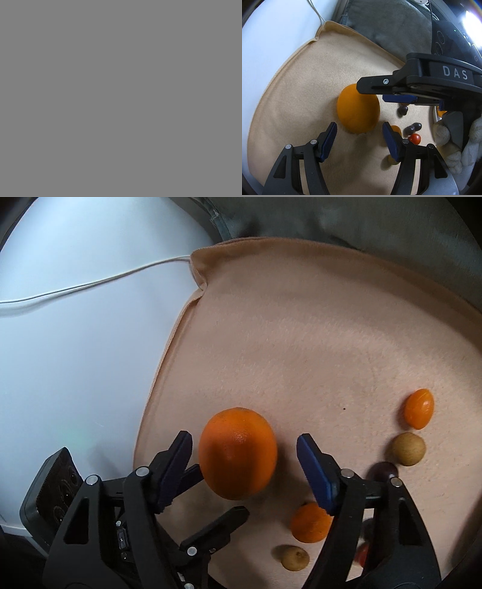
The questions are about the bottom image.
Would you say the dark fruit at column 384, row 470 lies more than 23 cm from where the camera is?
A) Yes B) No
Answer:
B)
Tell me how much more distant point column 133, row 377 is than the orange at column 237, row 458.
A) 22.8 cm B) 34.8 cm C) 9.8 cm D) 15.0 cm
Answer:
C)
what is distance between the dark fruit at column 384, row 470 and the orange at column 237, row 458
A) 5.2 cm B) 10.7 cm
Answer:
B)
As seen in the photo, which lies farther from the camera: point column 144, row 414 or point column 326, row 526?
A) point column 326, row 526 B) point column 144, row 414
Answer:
B)
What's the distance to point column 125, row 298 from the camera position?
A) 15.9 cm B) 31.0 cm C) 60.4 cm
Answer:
A)
